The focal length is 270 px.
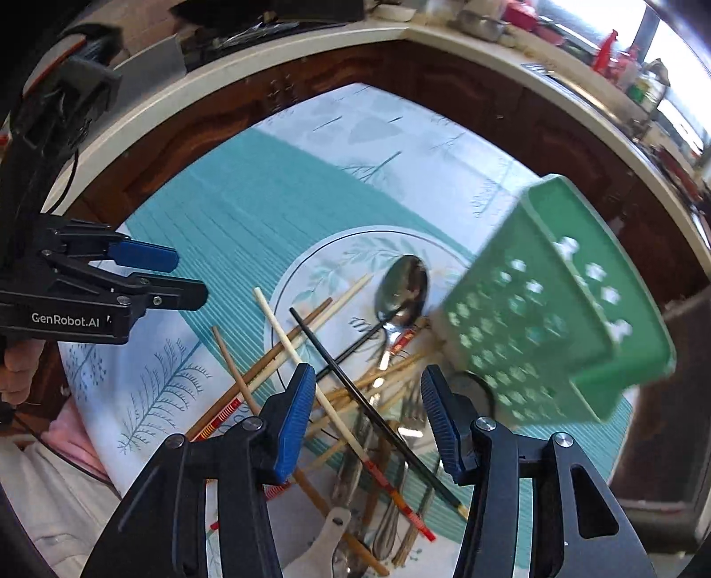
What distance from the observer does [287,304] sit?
0.283 m

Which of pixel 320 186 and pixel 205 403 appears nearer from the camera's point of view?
pixel 205 403

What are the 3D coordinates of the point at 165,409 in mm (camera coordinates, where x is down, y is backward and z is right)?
(114, -222, -217)

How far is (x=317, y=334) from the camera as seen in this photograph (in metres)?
0.273

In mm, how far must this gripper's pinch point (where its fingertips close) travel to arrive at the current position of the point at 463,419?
56

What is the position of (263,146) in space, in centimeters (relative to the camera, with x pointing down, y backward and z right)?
(-26.9, -38.8, -17.4)

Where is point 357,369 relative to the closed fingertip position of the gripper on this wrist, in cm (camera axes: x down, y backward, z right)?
(2.7, -13.3, -0.8)

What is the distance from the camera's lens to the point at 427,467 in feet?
0.743

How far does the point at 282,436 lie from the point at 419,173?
1.335 ft

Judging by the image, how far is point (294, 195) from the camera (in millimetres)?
344

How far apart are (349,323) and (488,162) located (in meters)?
0.397

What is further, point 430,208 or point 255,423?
point 430,208

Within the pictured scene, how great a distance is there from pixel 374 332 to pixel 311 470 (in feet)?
0.493

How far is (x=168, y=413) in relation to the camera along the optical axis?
0.221 metres

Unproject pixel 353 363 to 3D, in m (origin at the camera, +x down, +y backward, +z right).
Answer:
(0.058, -0.264, -0.011)

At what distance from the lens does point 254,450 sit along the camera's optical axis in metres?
0.069

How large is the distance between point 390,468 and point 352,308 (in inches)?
6.56

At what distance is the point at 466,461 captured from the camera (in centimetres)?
6.7

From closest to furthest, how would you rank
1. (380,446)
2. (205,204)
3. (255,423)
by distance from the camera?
(255,423) < (380,446) < (205,204)

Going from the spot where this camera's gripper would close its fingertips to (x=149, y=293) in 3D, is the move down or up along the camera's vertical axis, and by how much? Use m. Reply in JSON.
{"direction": "up", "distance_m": 0.043}

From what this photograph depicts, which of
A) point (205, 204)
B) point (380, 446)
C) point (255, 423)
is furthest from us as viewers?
point (205, 204)

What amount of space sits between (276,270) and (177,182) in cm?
27.8

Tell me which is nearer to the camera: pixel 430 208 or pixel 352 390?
pixel 352 390

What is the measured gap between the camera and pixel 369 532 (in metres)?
0.196

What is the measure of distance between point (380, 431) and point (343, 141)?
0.432 m

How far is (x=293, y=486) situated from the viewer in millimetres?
210

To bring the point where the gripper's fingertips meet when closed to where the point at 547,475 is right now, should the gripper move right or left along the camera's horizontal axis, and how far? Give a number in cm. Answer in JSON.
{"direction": "right", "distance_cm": 5.3}
